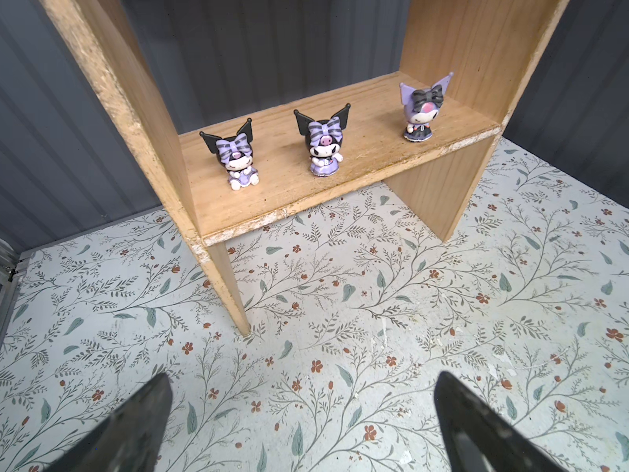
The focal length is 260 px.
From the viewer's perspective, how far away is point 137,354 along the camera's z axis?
1.283 ft

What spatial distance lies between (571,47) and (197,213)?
30.65 inches

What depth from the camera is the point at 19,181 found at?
472 mm

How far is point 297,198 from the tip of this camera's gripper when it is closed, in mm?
198

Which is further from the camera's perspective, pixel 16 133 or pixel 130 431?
pixel 16 133

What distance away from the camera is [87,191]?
1.750 feet

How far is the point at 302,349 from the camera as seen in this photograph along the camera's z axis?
38.9cm

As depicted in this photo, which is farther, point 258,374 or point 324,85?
point 324,85

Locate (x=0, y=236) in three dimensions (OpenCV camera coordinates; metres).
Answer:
(-0.650, 0.002, 0.516)

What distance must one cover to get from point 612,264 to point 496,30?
1.359ft

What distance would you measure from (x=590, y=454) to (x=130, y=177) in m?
0.82

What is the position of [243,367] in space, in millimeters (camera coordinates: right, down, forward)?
(-103, 177, 377)

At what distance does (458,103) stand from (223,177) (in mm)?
329

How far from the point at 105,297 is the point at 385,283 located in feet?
1.61

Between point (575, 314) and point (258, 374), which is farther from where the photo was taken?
point (575, 314)

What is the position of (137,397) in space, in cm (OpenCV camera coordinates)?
(-5.3, 4.5, 7.6)

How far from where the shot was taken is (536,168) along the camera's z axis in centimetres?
61.3

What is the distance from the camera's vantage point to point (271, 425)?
0.33 m

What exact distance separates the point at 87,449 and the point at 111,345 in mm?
446

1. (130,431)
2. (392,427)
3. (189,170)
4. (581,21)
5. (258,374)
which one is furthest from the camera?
(581,21)

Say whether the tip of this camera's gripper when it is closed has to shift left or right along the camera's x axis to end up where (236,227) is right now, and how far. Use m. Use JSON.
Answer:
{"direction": "left", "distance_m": 0.071}

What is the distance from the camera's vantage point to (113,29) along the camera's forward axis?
177 millimetres

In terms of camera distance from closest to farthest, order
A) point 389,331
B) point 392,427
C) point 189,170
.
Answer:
point 189,170 < point 392,427 < point 389,331

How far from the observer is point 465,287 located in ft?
1.45

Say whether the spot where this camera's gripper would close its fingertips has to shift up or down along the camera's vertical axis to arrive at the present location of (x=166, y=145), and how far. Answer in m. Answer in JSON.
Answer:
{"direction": "up", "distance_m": 0.126}

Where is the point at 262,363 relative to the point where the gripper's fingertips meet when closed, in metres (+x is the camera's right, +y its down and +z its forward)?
(-0.070, 0.121, 0.285)

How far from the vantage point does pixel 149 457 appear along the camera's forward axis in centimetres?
8.0
